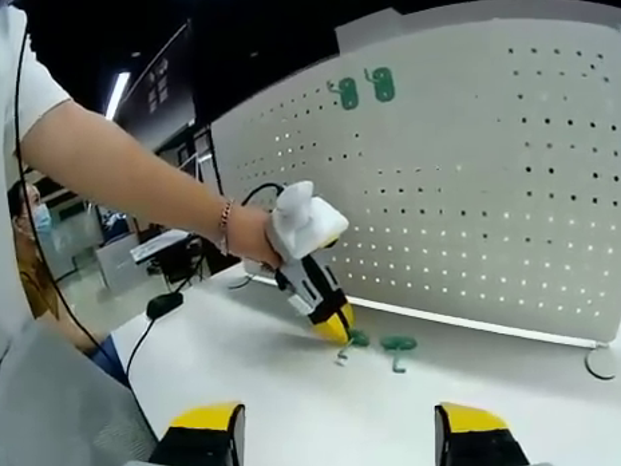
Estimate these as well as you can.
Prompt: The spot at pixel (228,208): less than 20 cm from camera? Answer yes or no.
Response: No

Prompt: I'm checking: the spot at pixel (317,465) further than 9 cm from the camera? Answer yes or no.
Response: Yes

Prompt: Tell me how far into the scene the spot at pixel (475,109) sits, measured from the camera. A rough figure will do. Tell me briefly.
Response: It's roughly 24 cm from the lens.

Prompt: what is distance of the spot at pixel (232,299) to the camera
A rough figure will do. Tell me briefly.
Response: That's 57 cm.

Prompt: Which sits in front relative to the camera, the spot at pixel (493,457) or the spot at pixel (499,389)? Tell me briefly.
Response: The spot at pixel (493,457) is the nearer one.

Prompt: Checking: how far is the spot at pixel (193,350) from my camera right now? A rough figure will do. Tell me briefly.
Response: It's about 40 cm away.

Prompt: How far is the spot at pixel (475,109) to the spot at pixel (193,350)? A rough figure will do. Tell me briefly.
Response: I'd say 51 cm.

